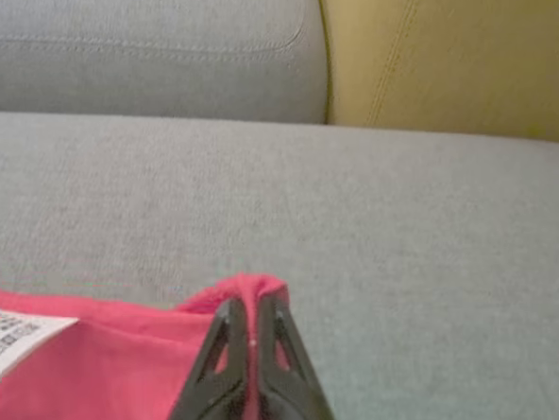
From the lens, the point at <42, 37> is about 42.6cm away.
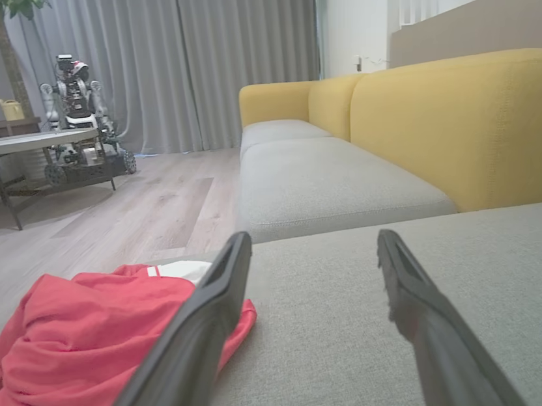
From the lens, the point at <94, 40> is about 355.8cm away.
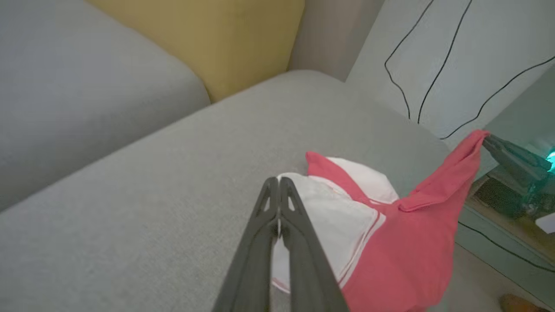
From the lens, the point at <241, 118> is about 42.2cm away.
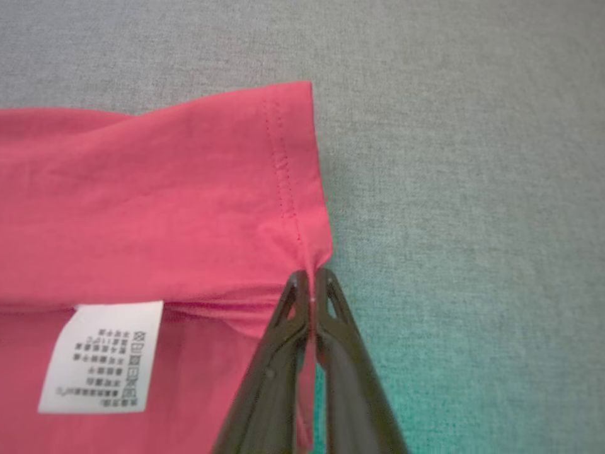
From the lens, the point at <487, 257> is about 13.3cm away.
